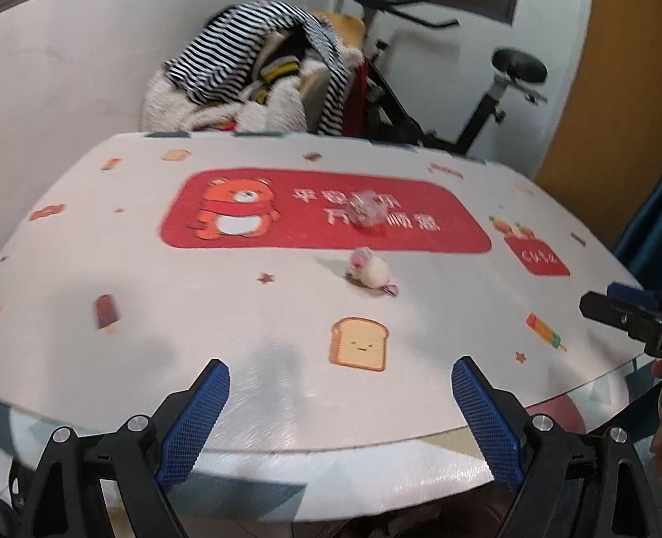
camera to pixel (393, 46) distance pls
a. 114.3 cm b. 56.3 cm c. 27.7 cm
a
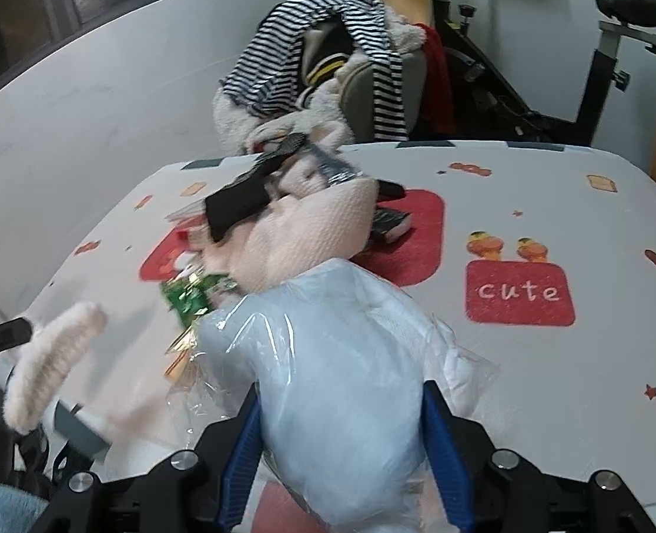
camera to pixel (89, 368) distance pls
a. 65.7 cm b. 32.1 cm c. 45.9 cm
b
